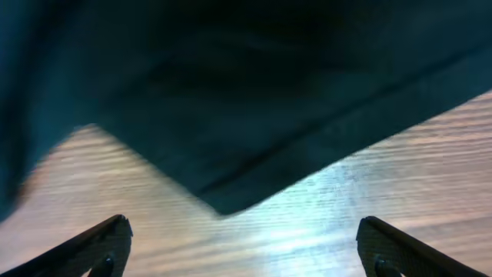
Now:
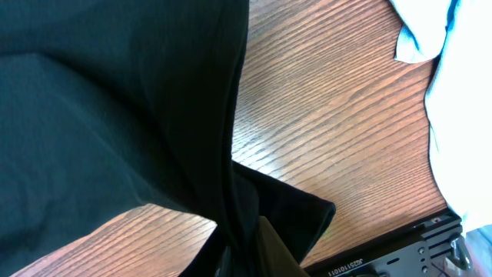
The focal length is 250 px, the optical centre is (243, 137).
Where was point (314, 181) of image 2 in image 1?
out of view
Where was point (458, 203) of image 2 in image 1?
out of view
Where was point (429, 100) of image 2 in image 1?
out of view
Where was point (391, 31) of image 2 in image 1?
out of view
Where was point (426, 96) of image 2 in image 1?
out of view
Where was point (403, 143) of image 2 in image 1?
out of view
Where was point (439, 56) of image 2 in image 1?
out of view
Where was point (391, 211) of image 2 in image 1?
out of view
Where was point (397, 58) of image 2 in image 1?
out of view
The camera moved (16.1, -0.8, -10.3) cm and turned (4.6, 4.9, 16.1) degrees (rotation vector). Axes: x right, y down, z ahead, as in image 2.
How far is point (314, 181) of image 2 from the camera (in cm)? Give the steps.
In image 1: out of view, so can't triangulate
Depth by eye ≈ 27.1 cm
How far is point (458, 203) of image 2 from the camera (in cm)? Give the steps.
In image 1: out of view, so can't triangulate
Depth by eye ≈ 29.8 cm
